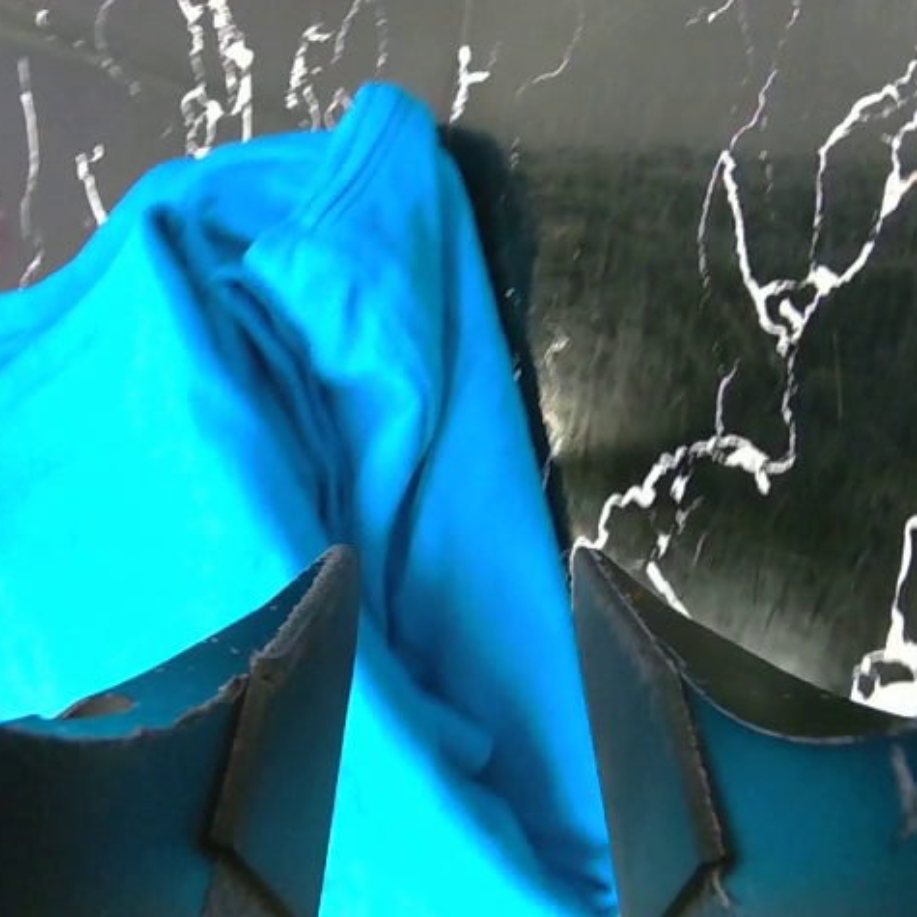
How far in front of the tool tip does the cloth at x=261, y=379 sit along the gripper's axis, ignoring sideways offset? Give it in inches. 1.9 in more.
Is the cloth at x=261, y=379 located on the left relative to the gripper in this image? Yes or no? Yes.
